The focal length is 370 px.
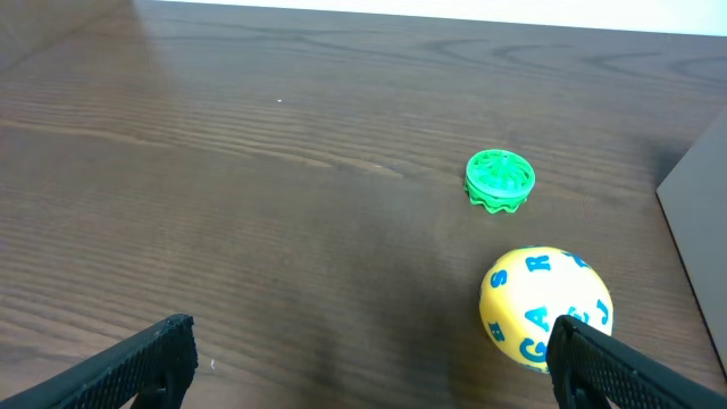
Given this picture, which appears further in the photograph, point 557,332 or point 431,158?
point 431,158

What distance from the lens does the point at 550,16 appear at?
51.8 centimetres

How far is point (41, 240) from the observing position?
277mm

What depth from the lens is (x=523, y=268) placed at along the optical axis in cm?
18.5

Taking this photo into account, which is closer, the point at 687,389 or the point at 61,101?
the point at 687,389

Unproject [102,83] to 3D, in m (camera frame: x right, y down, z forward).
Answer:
(-0.311, -0.144, 0.431)

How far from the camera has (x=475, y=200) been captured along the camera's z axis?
0.957ft

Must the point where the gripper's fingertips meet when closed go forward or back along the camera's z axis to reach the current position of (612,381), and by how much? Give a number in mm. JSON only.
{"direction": "back", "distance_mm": 23}

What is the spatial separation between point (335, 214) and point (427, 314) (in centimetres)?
10.5

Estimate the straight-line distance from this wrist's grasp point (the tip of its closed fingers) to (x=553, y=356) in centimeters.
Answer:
5.1

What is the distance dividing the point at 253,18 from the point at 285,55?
0.136 metres

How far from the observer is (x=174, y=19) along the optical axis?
1.823 ft

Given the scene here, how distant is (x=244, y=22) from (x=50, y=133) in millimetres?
300

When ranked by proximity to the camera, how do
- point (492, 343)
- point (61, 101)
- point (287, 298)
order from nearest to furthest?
point (492, 343)
point (287, 298)
point (61, 101)

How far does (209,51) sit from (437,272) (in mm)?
422

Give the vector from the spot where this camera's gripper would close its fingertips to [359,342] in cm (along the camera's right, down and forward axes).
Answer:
(-0.3, 4.9, 12.7)

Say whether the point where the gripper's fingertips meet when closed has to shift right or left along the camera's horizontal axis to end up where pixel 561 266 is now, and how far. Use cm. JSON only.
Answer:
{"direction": "right", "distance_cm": 9.8}

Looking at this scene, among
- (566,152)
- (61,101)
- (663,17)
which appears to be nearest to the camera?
(566,152)

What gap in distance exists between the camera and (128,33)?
0.526 meters

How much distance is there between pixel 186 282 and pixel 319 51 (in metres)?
0.343

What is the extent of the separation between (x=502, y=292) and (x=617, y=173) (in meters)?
0.209

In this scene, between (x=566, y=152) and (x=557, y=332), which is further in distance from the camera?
(x=566, y=152)

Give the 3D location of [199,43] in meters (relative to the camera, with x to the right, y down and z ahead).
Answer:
(-0.227, -0.219, 0.497)

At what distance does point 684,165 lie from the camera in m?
0.270

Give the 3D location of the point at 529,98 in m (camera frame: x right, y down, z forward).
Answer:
(0.176, -0.115, 0.395)

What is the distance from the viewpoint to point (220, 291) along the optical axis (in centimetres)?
24.6

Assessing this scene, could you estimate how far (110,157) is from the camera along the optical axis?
1.116 feet
